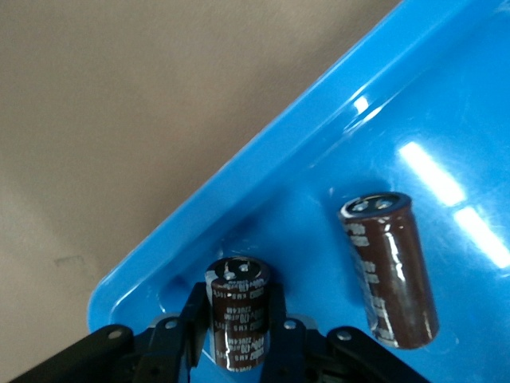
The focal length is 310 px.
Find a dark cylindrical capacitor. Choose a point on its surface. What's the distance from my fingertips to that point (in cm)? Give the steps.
Where the fingertips would meet: at (238, 311), depth ≈ 16.4 cm
Dark cylindrical capacitor: at (379, 223), depth ≈ 11.4 cm
Ahead = object depth - fingertip depth = 11.4 - 16.4 = -5.0 cm
Right of the fingertips ≈ 5.6 cm
Down from the fingertips ≈ -5.2 cm
Total distance = sqrt(ahead^2 + right^2 + down^2) = sqrt((-5.0)^2 + 5.6^2 + (-5.2)^2) = 9.1 cm
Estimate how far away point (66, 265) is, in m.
0.180
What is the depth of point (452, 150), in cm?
12.8
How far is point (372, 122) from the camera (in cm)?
13.0
